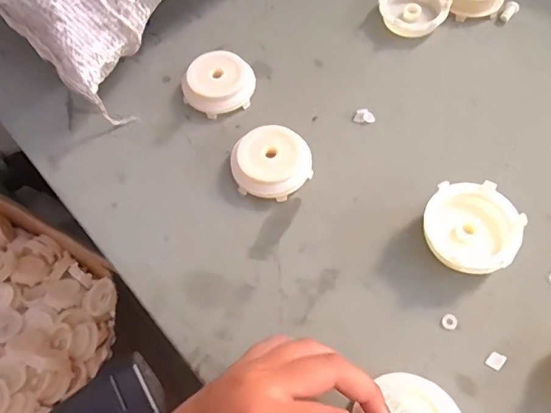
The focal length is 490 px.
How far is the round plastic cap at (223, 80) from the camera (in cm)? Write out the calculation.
Opposite edges: (181, 84), (255, 84)
Actual size ≈ 6.0 cm
Size in the image = 255 − 181 = 74 px
Distance from the camera = focal length × actual size ÷ size in the image = 490 × 6.0 ÷ 74 = 39.7 cm
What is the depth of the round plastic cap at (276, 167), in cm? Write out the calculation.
Opposite edges: (230, 163), (312, 163)
Actual size ≈ 6.1 cm
Size in the image = 312 − 230 = 82 px
Distance from the camera = focal length × actual size ÷ size in the image = 490 × 6.1 ÷ 82 = 36.5 cm
